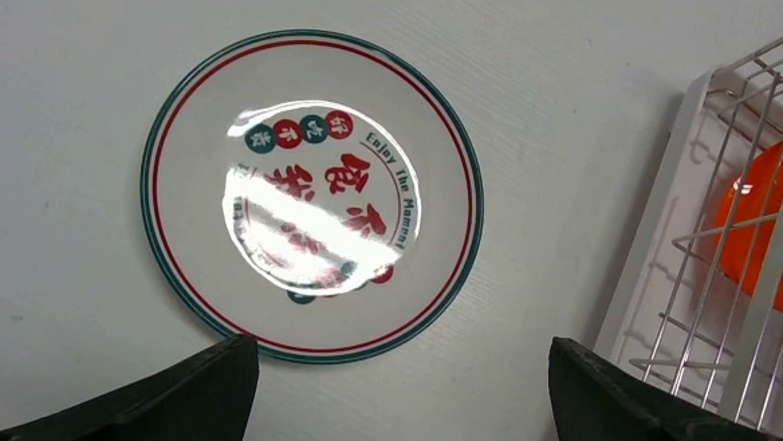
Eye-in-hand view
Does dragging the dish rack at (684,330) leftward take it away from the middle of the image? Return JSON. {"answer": "no"}
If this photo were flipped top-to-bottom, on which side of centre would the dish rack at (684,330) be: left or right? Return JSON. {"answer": "right"}
